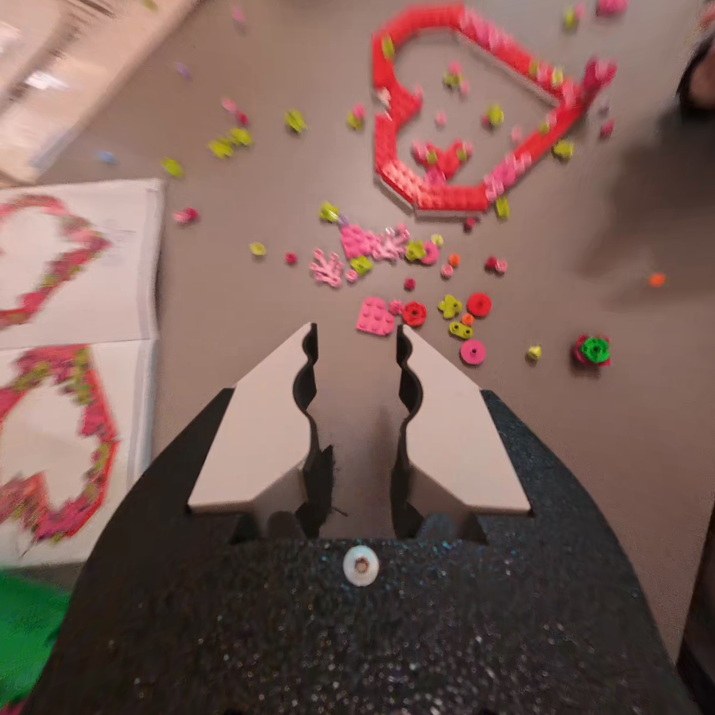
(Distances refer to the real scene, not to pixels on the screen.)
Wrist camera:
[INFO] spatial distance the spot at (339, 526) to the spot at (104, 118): 0.35 meters.
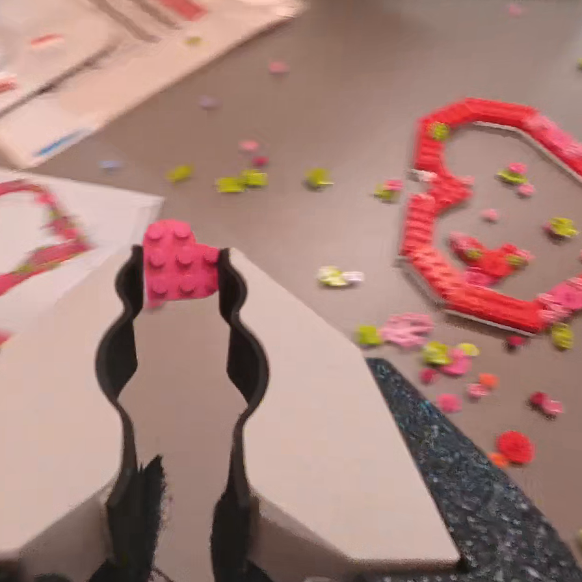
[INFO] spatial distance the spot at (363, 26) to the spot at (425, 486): 0.48 meters.
